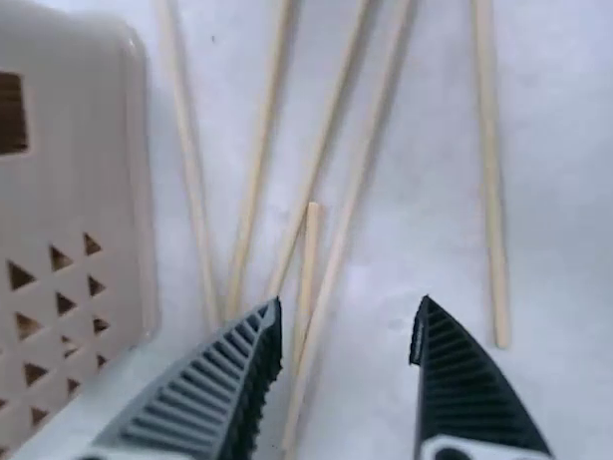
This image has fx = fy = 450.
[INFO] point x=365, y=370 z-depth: 19.3 centimeters
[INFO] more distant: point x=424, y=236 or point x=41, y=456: point x=41, y=456
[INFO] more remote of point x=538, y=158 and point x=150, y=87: point x=150, y=87
